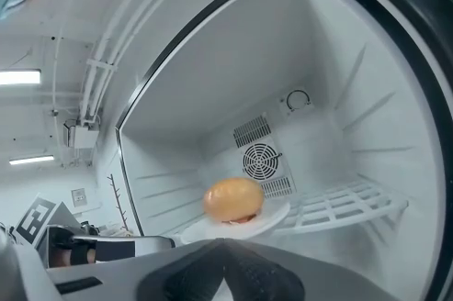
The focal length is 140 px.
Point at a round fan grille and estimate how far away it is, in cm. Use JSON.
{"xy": [261, 158], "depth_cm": 30.3}
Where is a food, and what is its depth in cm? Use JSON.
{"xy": [234, 200], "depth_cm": 15.4}
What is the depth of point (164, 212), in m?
0.270
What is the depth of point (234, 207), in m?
0.154
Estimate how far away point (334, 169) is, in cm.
22.7
